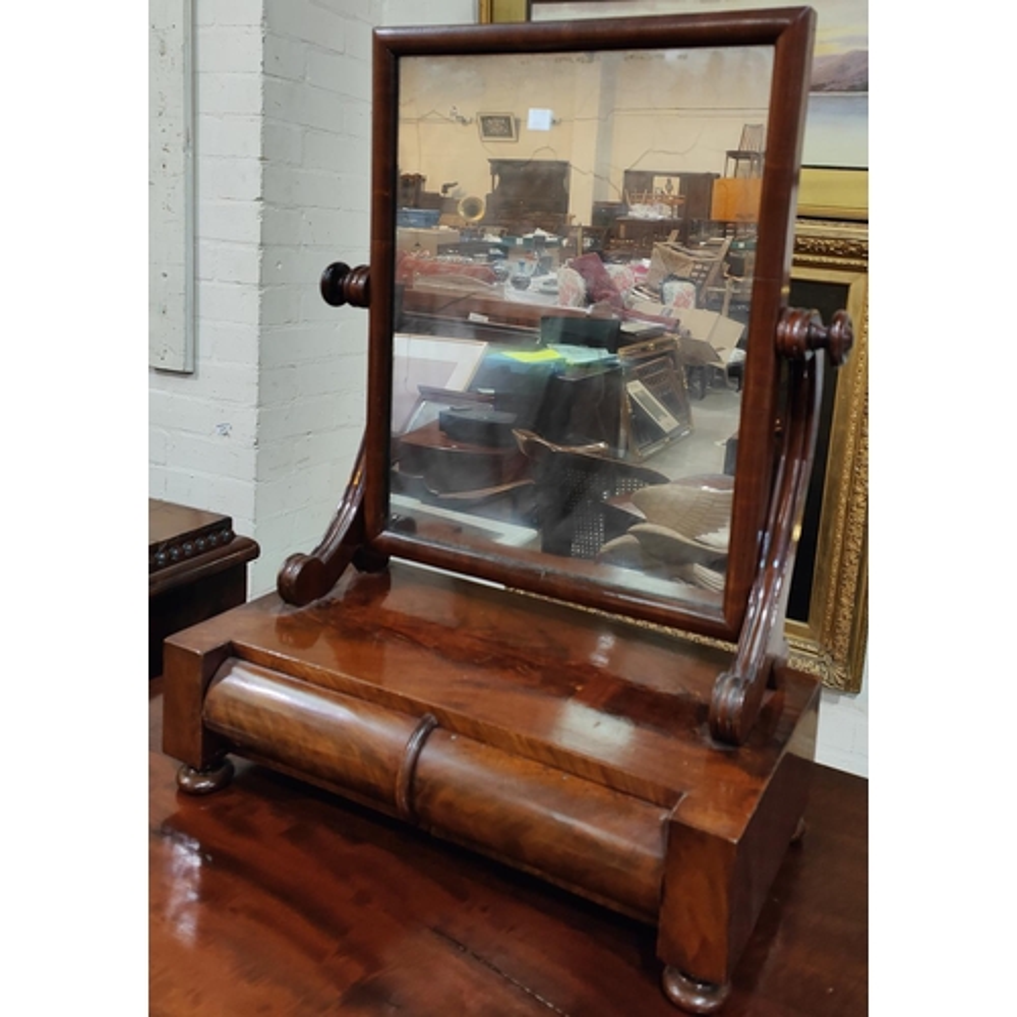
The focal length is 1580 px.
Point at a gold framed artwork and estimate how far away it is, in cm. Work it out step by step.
Position in the image: (839, 468)
Edges: (834, 688), (839, 224)
Size in the image = √((839 − 834)² + (688 − 224)²) = 464 px
Real size ≈ 62.3 cm
Depth = focal length × real size / size in the image = 1580 × 62.3 / 464 = 212.1 cm
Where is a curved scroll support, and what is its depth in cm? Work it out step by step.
Position in the image: (780, 525)
Edges: (735, 741), (816, 314)
Size in the image = √((816 − 735)² + (741 − 314)²) = 435 px
Real size ≈ 34.4 cm
Depth = focal length × real size / size in the image = 1580 × 34.4 / 435 = 124.9 cm
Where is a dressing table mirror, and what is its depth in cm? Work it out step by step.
Position in the image: (562, 481)
Edges: (529, 871), (611, 25)
Size in the image = √((611 − 529)² + (871 − 25)²) = 850 px
Real size ≈ 69.7 cm
Depth = focal length × real size / size in the image = 1580 × 69.7 / 850 = 129.6 cm
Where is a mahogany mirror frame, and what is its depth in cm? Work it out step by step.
Position in the image: (761, 314)
Edges: (572, 601), (633, 21)
Size in the image = √((633 − 572)² + (601 − 21)²) = 583 px
Real size ≈ 46.3 cm
Depth = focal length × real size / size in the image = 1580 × 46.3 / 583 = 125.5 cm
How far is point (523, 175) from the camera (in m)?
1.326
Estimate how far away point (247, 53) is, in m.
2.356
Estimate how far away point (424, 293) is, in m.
1.397
